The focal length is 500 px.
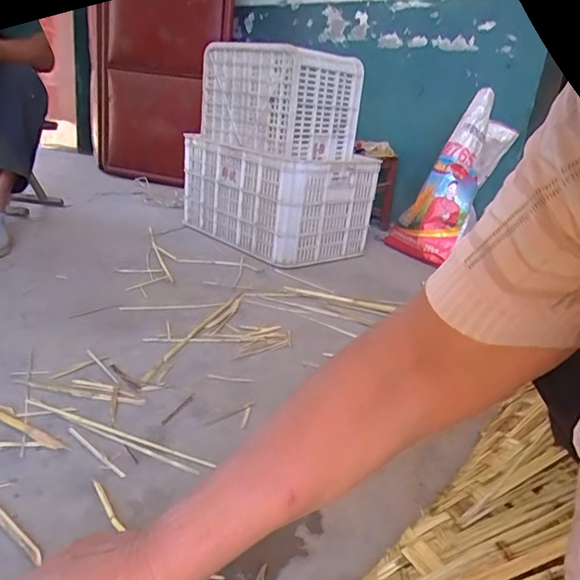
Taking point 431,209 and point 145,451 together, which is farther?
point 431,209

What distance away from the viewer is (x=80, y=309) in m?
1.019

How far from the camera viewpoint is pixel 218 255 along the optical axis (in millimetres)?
1452

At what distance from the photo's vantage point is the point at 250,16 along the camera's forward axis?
176.8cm

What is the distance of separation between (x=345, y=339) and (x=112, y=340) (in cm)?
46.9

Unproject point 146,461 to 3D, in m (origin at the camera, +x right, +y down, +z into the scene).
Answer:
(-0.185, 0.220, 0.639)

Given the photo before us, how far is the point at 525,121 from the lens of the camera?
61.11 inches

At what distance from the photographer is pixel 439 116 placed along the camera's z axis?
1814 mm

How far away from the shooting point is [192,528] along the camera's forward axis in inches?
12.12

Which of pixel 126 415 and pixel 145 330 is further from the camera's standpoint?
pixel 145 330

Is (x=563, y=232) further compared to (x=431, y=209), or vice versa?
(x=431, y=209)

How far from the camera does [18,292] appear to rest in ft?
3.415

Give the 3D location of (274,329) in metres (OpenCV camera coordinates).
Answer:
(-0.033, 0.084, 1.055)

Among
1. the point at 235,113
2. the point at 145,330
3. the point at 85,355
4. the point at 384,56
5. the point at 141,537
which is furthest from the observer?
the point at 384,56

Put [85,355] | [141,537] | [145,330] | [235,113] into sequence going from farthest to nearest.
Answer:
[235,113] → [145,330] → [85,355] → [141,537]

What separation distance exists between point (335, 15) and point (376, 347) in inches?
69.92

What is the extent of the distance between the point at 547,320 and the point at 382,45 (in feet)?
5.597

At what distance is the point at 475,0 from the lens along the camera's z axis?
152.8 centimetres

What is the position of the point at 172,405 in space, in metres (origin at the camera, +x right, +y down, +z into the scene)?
(-0.179, 0.177, 0.759)

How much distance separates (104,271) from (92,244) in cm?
20.1

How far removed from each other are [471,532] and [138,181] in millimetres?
1846

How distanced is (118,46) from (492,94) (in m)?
1.152

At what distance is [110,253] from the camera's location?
1.377 meters
